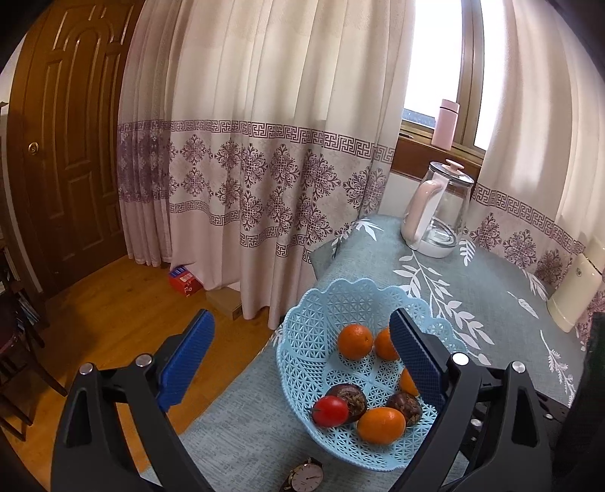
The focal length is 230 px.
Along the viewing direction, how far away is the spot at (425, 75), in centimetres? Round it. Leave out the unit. 57
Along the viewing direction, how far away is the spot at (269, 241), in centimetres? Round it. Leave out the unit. 89
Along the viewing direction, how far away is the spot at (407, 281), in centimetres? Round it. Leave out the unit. 36
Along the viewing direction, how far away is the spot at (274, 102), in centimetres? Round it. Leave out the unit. 62
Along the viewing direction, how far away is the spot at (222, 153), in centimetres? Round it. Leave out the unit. 83
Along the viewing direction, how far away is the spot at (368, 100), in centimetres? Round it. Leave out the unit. 53
